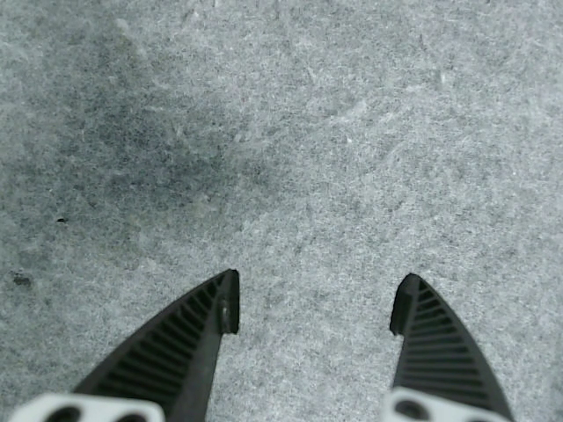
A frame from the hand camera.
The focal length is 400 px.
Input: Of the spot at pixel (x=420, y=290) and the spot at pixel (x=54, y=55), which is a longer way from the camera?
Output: The spot at pixel (x=54, y=55)
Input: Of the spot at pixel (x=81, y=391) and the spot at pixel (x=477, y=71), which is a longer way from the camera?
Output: The spot at pixel (x=477, y=71)
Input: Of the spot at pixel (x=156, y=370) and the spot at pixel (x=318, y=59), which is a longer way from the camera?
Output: The spot at pixel (x=318, y=59)
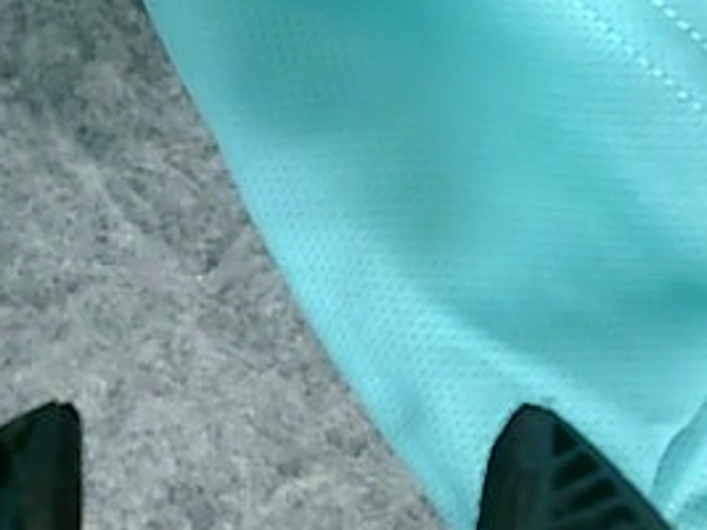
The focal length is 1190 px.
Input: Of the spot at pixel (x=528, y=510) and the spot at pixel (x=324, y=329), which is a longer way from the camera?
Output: The spot at pixel (x=324, y=329)
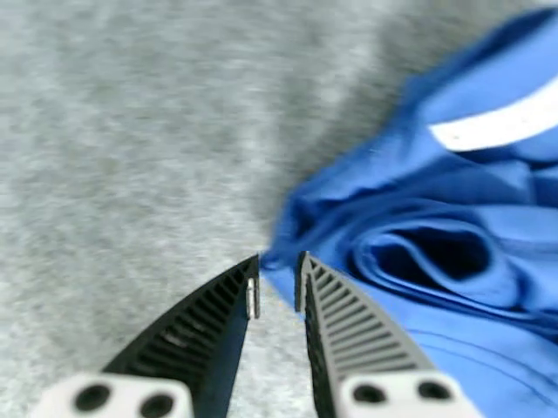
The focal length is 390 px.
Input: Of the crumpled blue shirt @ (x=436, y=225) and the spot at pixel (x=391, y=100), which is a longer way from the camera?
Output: The spot at pixel (x=391, y=100)
